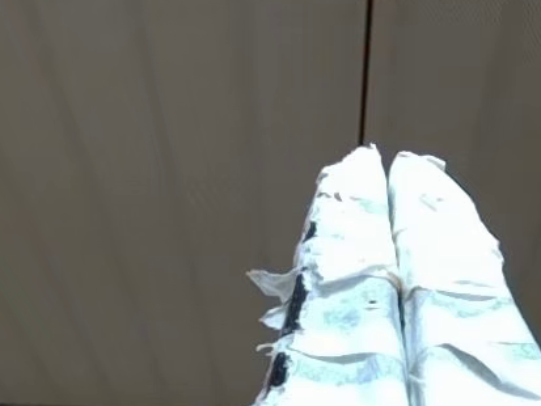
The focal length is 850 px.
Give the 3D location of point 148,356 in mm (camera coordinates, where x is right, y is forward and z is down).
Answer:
(-90, 643, 116)

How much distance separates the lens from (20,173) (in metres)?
0.464

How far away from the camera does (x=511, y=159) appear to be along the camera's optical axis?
425 mm

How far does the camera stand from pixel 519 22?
35.2cm

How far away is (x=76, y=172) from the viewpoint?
1.502 ft

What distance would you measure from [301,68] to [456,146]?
0.092 meters

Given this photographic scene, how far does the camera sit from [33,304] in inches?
23.07

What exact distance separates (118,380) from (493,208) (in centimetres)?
35.8

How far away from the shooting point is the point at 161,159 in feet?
1.456

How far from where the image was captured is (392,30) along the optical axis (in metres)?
0.360

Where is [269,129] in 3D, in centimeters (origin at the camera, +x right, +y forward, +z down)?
(0.0, 41.8, -3.6)

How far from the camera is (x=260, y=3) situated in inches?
13.90

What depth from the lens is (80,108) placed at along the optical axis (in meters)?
0.416

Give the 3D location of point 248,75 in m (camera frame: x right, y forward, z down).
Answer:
(-0.009, 0.388, -0.057)
